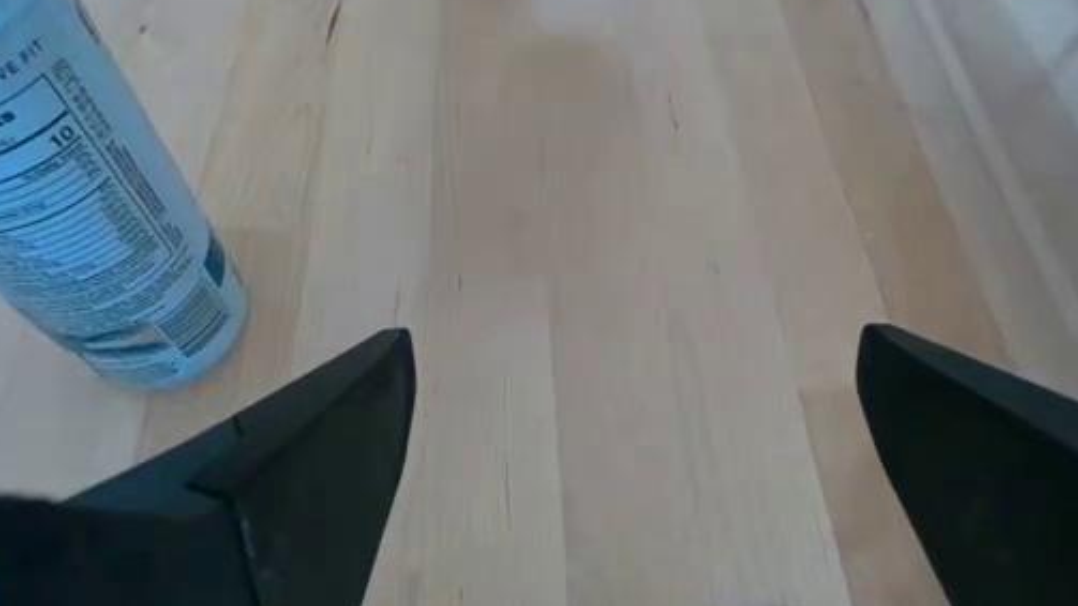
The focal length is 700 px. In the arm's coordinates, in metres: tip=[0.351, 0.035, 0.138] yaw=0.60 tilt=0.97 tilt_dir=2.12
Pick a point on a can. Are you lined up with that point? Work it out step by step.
Can: at (31, 172)
Spot straight below the gripper: (563, 554)
Error right in the picture: about -0.123 m
Error up in the picture: about 0.048 m
Picture right, in the arm's axes = (cos(yaw), sin(yaw)) = (cos(0.60), sin(0.60)) = (0.825, 0.565)
Picture up, in the arm's axes = (-sin(yaw), cos(yaw)) = (-0.565, 0.825)
Move = error right * picture right + error up * picture up = -0.123 * (0.825, 0.565) + 0.048 * (-0.565, 0.825) = (-0.129, -0.030) m
New position = tip + move = (0.351, 0.035) + (-0.129, -0.030) = (0.222, 0.005) m
Distance to move = sqrt((-0.129)^2 + (-0.030)^2) = 0.132 m
Lined up (within 0.02 m)? 0.132 >= 0.02, so no
